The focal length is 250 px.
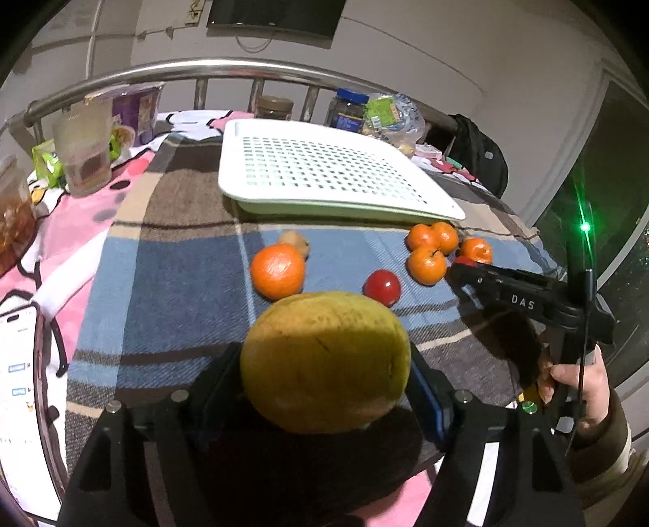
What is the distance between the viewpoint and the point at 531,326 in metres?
0.246

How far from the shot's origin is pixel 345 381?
80 mm

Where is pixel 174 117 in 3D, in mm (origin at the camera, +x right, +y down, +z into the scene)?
(-318, -350, 387)

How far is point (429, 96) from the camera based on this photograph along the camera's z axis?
1.414m

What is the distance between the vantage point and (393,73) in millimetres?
1248

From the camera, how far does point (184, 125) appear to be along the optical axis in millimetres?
369

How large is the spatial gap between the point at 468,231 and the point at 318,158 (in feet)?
0.865

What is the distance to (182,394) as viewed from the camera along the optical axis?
0.229 feet

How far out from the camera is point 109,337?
113 mm

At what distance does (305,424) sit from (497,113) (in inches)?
95.88

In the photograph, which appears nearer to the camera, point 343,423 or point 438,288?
point 343,423

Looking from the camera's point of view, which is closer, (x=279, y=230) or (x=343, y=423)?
(x=343, y=423)

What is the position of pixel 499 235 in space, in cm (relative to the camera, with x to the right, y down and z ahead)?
(35.4, -8.7, 39.6)

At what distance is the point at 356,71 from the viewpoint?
121.6cm

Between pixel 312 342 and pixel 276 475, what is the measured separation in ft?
0.279

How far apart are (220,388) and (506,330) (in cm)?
28.8

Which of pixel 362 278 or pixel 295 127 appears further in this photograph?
pixel 295 127

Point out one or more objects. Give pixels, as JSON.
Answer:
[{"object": "wall-mounted screen", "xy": [276, 16]}]
